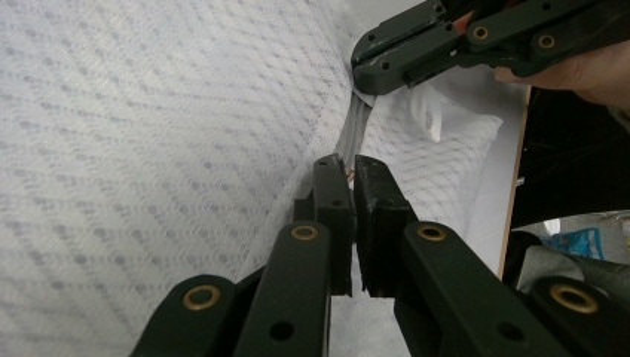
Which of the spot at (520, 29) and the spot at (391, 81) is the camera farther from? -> the spot at (391, 81)
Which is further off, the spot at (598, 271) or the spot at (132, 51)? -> the spot at (598, 271)
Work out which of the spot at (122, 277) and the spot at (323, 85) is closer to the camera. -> the spot at (122, 277)
